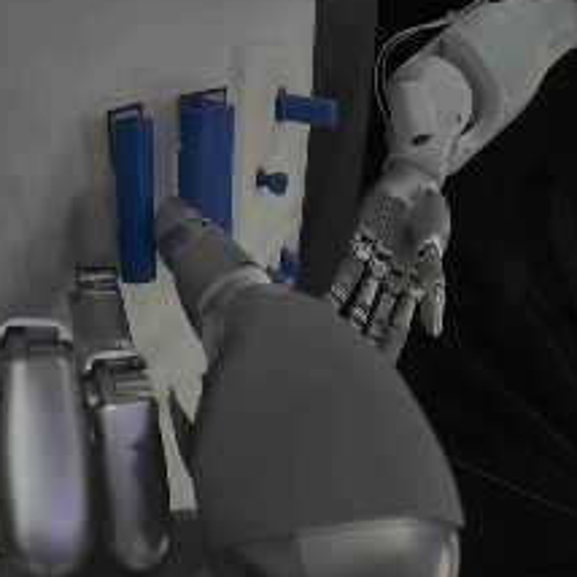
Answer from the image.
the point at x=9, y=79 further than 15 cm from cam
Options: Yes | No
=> No
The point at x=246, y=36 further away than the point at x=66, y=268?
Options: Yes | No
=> Yes
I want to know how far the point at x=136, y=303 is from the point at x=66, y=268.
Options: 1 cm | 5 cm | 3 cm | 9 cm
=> 5 cm
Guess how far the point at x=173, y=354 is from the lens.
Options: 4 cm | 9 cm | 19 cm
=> 19 cm
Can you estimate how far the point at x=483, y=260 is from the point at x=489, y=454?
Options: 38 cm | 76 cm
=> 38 cm
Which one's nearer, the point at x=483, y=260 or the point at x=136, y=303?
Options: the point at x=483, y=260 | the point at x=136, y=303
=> the point at x=136, y=303
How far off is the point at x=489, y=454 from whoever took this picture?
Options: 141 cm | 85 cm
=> 85 cm
